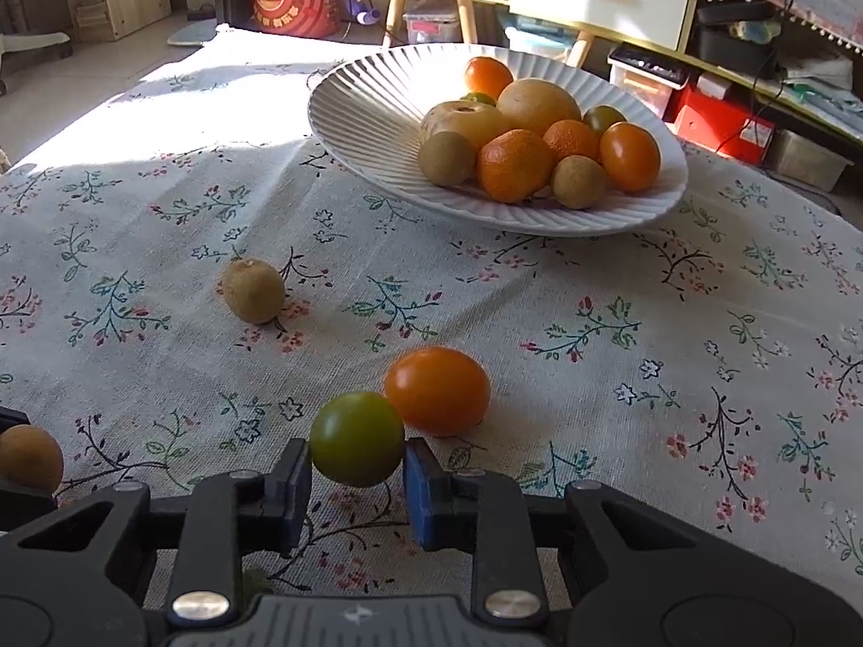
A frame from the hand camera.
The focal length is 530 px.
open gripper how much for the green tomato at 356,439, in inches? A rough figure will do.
1 in.
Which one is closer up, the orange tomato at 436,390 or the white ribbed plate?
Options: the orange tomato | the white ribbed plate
the orange tomato
